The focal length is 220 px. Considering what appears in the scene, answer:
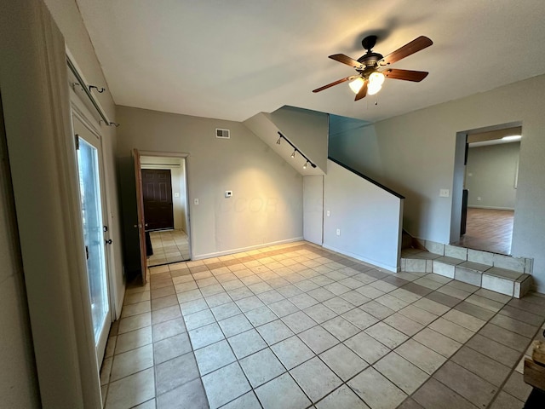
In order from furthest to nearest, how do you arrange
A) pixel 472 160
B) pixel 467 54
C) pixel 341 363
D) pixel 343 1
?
pixel 472 160, pixel 467 54, pixel 341 363, pixel 343 1

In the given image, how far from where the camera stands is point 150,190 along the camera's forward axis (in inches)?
269

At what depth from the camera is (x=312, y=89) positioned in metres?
3.01

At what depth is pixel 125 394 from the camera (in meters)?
1.61

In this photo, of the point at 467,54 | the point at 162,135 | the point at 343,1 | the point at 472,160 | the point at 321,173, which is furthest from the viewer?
the point at 472,160

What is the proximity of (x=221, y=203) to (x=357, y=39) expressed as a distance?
11.0ft

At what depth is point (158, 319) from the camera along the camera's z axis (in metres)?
2.51

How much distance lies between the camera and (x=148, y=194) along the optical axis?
6.81 meters

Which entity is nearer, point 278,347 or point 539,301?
point 278,347

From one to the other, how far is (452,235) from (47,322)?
4848mm

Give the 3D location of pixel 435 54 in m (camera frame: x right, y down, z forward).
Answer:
(1.62, -1.48, 2.22)

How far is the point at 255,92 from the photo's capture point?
305cm

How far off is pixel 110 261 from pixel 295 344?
2087 millimetres

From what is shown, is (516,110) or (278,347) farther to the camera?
(516,110)

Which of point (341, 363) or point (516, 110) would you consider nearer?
point (341, 363)

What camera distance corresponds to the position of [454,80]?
2789 mm

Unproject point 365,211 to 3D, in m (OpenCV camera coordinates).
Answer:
(1.67, 0.13, 4.02)

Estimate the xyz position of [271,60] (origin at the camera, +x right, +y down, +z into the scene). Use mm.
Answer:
(-13, -1469, 2293)

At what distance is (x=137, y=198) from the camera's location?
3221mm

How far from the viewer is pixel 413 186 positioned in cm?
412

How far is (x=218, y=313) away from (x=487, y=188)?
1016cm

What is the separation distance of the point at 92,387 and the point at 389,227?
384cm

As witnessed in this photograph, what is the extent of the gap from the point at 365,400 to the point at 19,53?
2.49 meters
